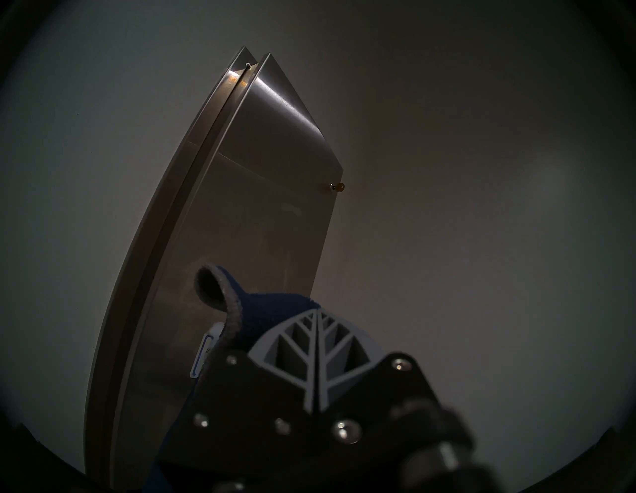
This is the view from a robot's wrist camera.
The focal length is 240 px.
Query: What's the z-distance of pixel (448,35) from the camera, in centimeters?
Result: about 78.4 cm
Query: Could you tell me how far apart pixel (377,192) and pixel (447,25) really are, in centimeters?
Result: about 85.6 cm
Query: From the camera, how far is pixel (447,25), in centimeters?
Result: about 80.4 cm
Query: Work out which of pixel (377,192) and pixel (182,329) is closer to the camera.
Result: pixel (182,329)
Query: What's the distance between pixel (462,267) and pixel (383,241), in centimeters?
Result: about 21.4 cm
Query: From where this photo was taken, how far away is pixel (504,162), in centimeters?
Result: about 58.9 cm
